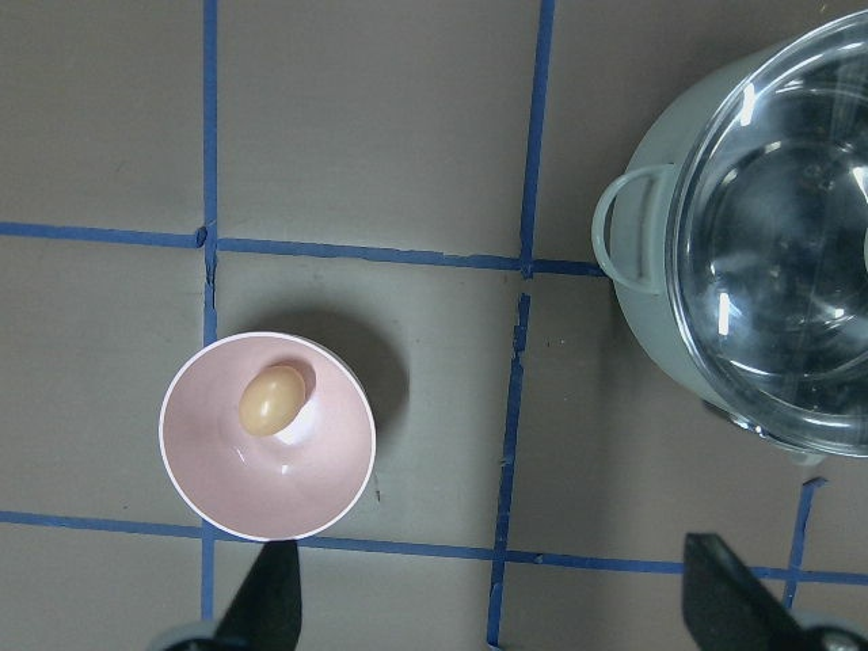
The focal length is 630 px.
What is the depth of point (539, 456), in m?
0.501
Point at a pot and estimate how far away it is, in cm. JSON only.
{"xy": [734, 217], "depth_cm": 42.4}
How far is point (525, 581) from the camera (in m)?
0.519
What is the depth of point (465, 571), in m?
0.519
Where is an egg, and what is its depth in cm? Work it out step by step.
Pixel: (273, 399)
Edge pixels: (244, 428), (299, 374)
Apparent size = sqrt((299 - 244)^2 + (428 - 374)^2) = 77 px
Real size ≈ 5.5 cm
Distance from the camera = focal length * real size / apparent size = 630 * 5.5 / 77 = 45.0 cm
